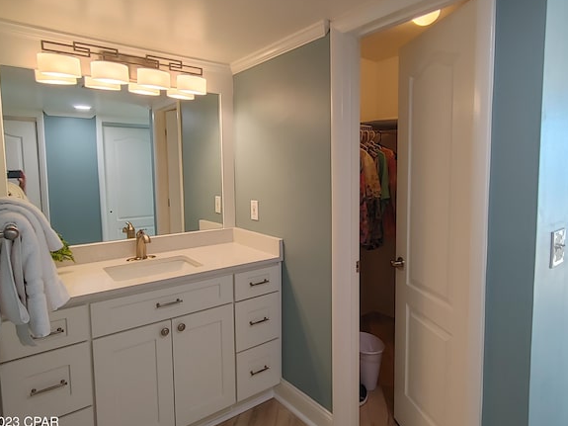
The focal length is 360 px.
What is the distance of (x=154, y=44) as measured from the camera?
202 centimetres

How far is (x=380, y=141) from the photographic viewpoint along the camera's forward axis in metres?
3.00

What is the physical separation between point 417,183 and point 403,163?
0.15 metres

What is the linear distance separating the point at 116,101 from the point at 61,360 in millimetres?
1391

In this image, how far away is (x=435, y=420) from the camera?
1.59 m

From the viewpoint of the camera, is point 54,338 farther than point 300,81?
No

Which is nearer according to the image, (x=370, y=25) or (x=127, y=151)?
(x=370, y=25)

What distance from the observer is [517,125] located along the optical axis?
1.09 m

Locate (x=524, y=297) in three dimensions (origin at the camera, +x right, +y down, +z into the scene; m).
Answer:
(0.76, 0.26, 1.11)

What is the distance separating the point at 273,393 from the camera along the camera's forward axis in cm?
224

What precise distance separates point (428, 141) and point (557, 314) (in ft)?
2.69

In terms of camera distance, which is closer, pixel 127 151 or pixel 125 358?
pixel 125 358

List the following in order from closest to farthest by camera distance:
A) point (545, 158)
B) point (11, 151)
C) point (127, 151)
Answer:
point (545, 158) < point (11, 151) < point (127, 151)

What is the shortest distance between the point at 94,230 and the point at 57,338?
72 centimetres

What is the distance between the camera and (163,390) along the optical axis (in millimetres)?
1750

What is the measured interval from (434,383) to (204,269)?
3.94 feet

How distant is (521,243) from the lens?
1103mm

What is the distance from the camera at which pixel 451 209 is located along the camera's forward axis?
4.69 feet

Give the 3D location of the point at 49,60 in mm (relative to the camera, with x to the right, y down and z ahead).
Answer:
(-1137, -741, 1770)

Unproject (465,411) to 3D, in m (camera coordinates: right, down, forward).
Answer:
(0.66, 0.72, 1.29)

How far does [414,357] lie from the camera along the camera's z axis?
174 centimetres

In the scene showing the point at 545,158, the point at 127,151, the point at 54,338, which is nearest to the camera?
the point at 545,158

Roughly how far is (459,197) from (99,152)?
188 centimetres
